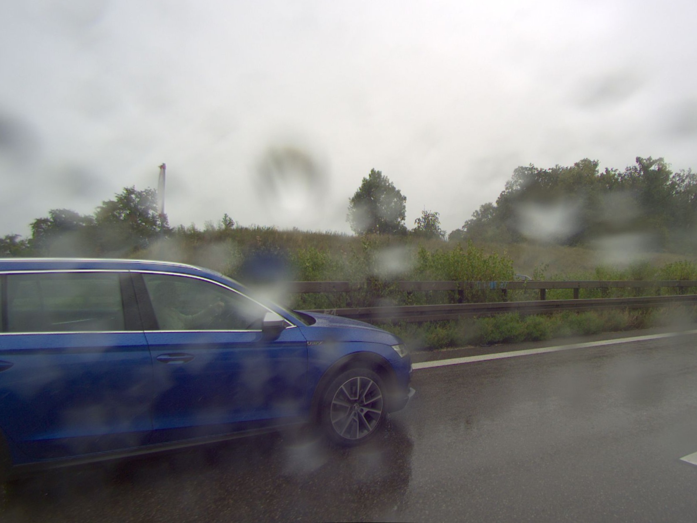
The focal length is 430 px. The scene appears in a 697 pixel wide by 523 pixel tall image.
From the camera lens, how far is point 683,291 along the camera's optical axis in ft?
42.5

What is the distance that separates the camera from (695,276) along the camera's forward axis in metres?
14.1

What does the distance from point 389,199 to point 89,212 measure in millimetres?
39049

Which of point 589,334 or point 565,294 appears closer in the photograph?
point 589,334

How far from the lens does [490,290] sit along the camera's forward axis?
30.5ft

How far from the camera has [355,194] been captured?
201ft

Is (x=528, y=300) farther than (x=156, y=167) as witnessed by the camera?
Yes

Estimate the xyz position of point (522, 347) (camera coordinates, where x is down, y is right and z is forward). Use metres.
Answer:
(1.51, 3.19, 7.69)

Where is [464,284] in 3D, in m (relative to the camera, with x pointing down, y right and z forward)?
(0.46, 2.45, 8.91)

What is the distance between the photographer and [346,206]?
2583 inches

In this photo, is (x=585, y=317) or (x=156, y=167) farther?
(x=585, y=317)

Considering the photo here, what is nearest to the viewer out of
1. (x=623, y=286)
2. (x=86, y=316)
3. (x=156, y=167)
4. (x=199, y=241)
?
(x=86, y=316)

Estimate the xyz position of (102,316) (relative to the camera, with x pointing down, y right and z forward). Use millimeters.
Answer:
(419, -1939, 3492)

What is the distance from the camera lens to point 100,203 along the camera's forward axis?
65224 mm

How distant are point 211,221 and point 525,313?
107ft

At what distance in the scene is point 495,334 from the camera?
8464mm

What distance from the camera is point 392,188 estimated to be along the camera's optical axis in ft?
201

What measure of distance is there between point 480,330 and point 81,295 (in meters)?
6.98

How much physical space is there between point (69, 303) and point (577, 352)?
9701 mm

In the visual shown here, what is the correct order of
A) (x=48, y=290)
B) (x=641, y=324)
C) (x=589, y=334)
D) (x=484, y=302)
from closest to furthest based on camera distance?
1. (x=48, y=290)
2. (x=484, y=302)
3. (x=589, y=334)
4. (x=641, y=324)

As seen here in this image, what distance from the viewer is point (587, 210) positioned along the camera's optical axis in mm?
77836

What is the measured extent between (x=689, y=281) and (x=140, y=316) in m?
16.4

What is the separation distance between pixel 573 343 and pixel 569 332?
148 cm
